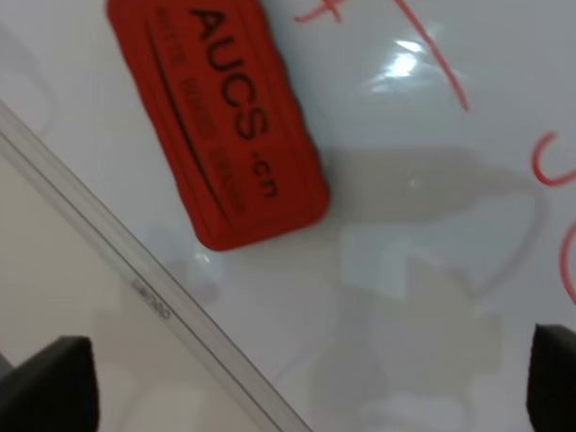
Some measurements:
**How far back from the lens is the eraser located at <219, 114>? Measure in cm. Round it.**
22 centimetres.

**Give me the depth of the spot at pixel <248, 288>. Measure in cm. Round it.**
26 centimetres.

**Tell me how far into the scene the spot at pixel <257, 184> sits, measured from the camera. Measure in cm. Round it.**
23 centimetres.

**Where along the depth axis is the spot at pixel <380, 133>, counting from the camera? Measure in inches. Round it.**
9 inches.

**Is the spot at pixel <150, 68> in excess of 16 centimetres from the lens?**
Yep.

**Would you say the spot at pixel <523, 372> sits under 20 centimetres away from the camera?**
Nope.

